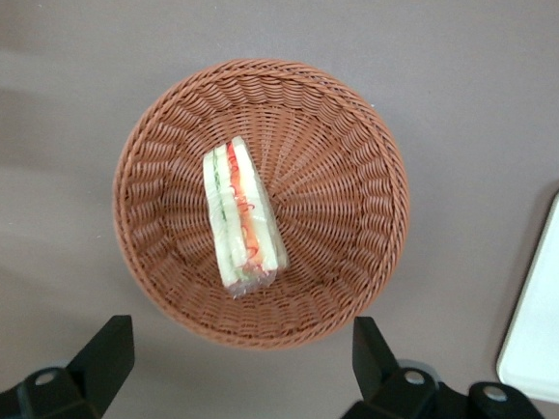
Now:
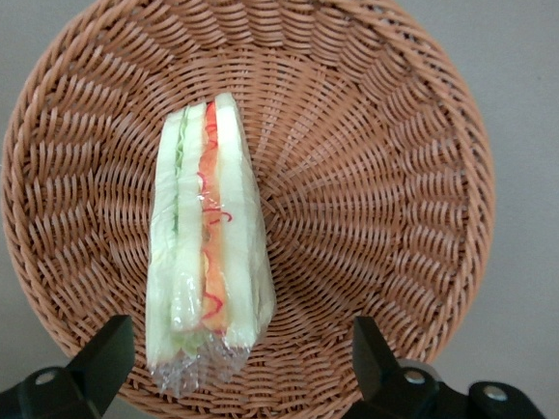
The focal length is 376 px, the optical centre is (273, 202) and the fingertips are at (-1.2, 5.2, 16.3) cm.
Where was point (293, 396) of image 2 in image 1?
[309, 318]
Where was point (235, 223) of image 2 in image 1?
[256, 209]
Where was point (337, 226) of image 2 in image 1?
[319, 205]
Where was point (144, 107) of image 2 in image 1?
[187, 152]
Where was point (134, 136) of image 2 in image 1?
[184, 171]
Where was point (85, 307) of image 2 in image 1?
[170, 283]
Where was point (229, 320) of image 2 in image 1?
[263, 257]
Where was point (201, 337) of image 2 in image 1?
[249, 268]
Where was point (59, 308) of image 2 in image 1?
[155, 284]
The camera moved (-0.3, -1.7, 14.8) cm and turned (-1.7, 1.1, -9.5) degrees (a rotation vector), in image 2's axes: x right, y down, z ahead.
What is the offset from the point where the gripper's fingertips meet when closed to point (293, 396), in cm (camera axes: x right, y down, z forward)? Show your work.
Same point in image 1: (309, 318)
Lens distortion: small
Corrected for the turn = (309, 318) rotated by (1.7, -1.1, 9.5) degrees = (283, 310)
Shift in y = 310 - 396 = -86 px
Pixels from centre = 310 - 202 = 108 px
Depth = (focal length * move down - pixels from centre * move ahead) / shift = (376 * (-1.7) - 108 * 14.8) / (-86) = (-639.2 - 1598.4) / (-86) = -2237.6 / (-86) = 26.0 cm
Right of the camera ~ 1.3 cm
Down from the camera ~ 13.6 cm
From the fingertips = (right, down, depth) - fingertips = (1.3, 13.6, 26.0) - (-1.2, 5.2, 16.3) = (2.5, 8.4, 9.7) cm
Between the fingers? no
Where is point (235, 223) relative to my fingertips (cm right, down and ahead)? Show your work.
Same point in image 1: (256, 209)
Lens distortion: small
Corrected for the turn = (256, 209) rotated by (1.7, -1.1, 9.5) degrees = (249, 194)
Shift in y = 194 - 223 = -29 px
Pixels from centre = 194 - 202 = -8 px
Depth = (focal length * move down - pixels from centre * move ahead) / shift = (376 * (-1.7) - (-8) * 14.8) / (-29) = (-639.2 - (-118.4)) / (-29) = -520.8 / (-29) = 18.0 cm
Right of the camera = (x - centre x) * depth / focal length = (235 - 273) * 18.0 / 376 = -1.8 cm
Down from the camera = (y - centre y) * depth / focal length = (223 - 202) * 18.0 / 376 = 1.0 cm
From the fingertips = (right, down, depth) - fingertips = (-1.8, 1.0, 18.0) - (-1.2, 5.2, 16.3) = (-0.6, -4.2, 1.7) cm
Between the fingers? no
